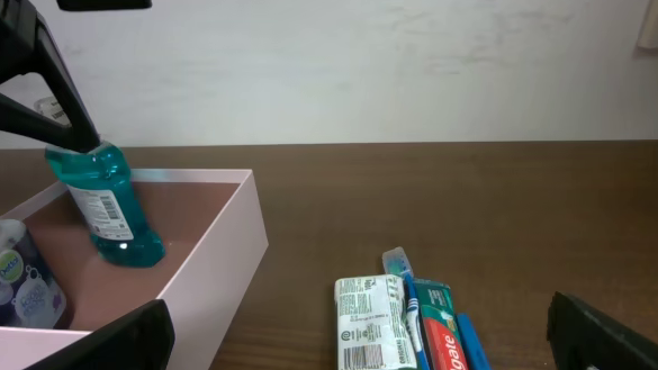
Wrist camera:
**Question:** Under 0.6 m from my fingertips to the blue toothbrush at [396, 263]?
**Answer:** yes

**Question:** Relative to the TCP, is the teal bottle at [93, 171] off to the right?
**Answer:** no

**Question:** How far is the teal bottle beyond where the jaws currently end, along the gripper axis?
**Answer:** 0.219 m

